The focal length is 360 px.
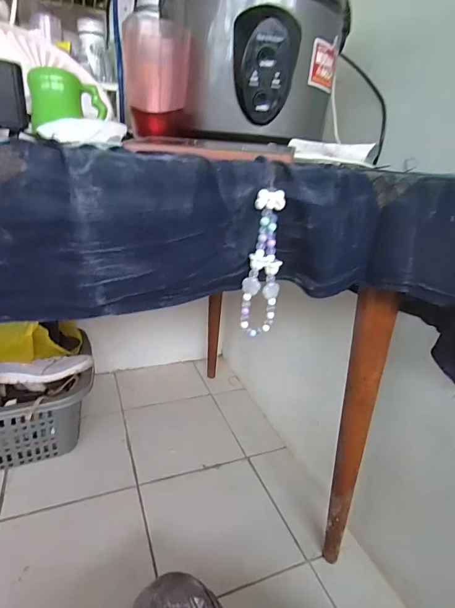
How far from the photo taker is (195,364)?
4.646 ft

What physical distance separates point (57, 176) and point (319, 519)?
0.882m

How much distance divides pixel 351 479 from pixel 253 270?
528 mm

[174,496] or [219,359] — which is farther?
[219,359]

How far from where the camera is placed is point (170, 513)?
0.830 m

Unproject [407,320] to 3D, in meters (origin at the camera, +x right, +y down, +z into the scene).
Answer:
(0.319, 0.029, 0.649)

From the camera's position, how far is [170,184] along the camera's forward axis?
28.5cm

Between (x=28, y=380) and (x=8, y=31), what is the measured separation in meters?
0.699

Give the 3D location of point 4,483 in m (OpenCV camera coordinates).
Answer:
(-0.533, 0.428, 0.870)

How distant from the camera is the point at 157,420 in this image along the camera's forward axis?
3.687ft

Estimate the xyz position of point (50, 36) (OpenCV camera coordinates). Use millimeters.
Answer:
(-394, -594, 812)

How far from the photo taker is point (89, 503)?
84.3 cm

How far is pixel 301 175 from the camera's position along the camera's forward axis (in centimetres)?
32.0

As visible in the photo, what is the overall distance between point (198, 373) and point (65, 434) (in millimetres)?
561

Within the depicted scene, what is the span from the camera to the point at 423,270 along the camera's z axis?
1.443ft

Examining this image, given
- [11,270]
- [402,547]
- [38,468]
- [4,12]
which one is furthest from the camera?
[38,468]

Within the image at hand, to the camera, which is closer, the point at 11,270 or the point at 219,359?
the point at 11,270

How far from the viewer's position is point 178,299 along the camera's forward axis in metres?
0.327

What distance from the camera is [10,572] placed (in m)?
0.696

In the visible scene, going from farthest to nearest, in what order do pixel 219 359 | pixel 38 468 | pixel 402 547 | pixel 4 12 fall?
pixel 219 359 > pixel 38 468 > pixel 4 12 > pixel 402 547

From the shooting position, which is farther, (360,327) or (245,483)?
(245,483)

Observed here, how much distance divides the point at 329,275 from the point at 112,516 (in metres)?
0.773

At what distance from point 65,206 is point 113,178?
1.57 inches
